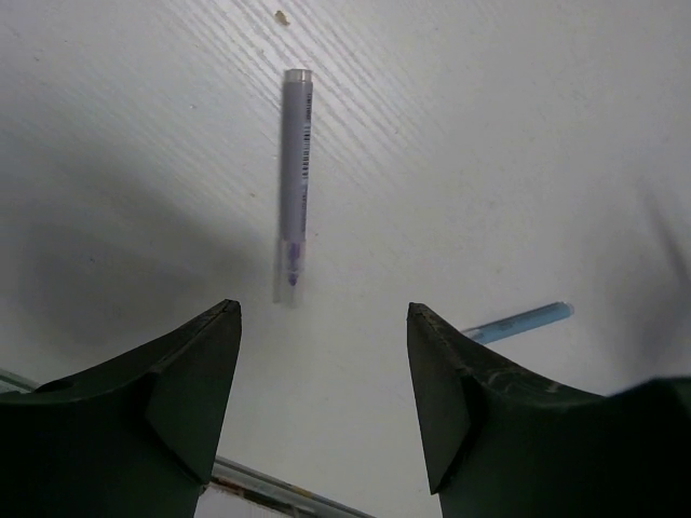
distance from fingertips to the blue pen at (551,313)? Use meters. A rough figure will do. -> Around 0.23 m, I'd say.
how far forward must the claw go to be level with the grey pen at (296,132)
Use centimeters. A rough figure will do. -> 9 cm forward.
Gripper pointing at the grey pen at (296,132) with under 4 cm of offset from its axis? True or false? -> True
